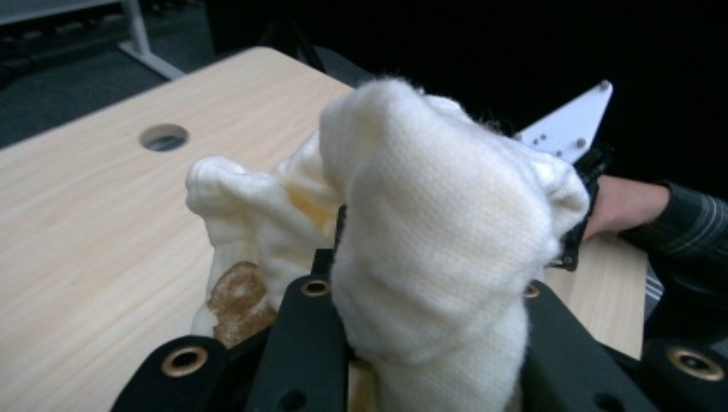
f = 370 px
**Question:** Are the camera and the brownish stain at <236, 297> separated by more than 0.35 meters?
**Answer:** No.

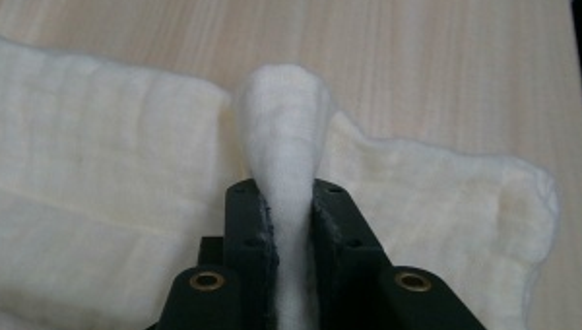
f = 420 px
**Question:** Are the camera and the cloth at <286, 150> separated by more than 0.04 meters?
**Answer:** Yes.

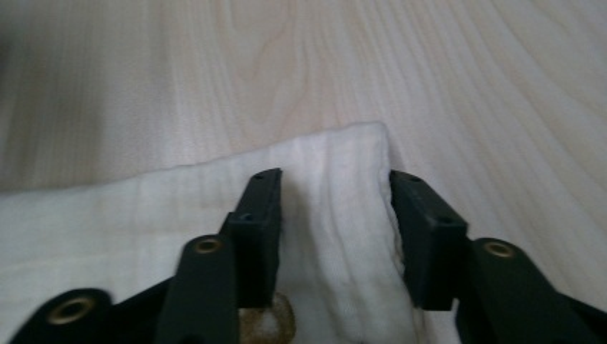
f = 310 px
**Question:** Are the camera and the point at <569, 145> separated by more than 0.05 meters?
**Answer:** Yes.

